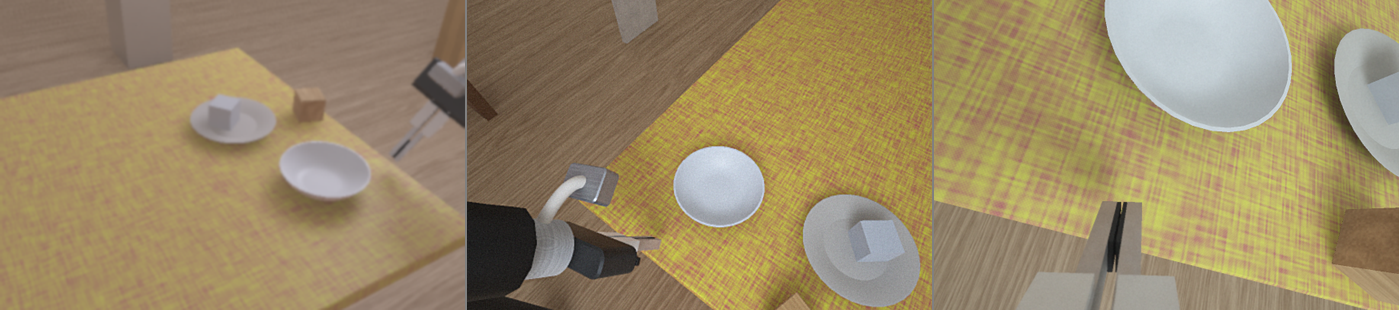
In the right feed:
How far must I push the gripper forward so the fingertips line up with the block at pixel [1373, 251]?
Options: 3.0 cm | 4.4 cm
4.4 cm
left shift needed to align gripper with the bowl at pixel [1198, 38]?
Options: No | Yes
No
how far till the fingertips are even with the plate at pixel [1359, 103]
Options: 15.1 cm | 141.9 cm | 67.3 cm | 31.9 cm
15.1 cm
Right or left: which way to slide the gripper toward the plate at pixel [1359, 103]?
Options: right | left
right
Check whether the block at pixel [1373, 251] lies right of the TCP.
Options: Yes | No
Yes
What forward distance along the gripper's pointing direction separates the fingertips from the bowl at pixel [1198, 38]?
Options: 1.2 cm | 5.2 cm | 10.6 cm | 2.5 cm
10.6 cm
